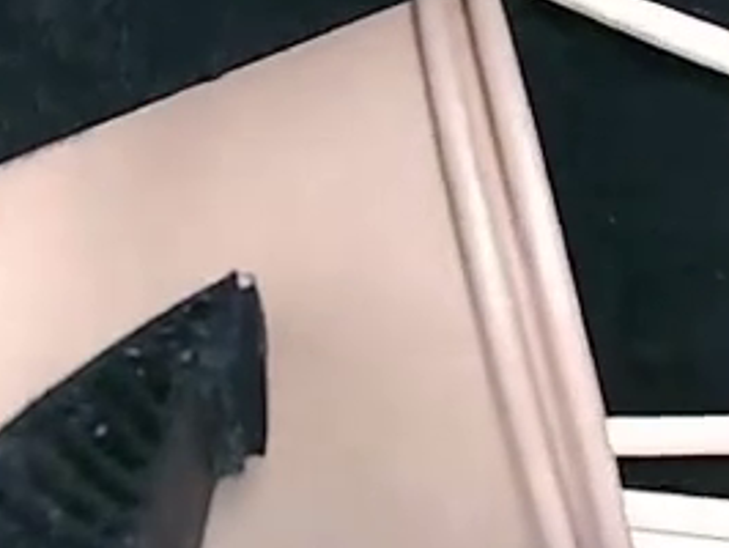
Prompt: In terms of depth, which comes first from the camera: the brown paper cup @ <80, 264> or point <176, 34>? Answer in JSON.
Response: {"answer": "brown paper cup @ <80, 264>"}

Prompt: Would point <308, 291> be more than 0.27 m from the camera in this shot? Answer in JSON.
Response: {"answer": false}

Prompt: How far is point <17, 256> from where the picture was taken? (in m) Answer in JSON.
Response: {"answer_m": 0.158}

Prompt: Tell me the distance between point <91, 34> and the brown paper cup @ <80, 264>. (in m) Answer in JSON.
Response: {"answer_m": 0.044}

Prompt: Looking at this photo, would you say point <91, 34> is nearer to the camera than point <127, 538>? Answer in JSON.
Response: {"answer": false}

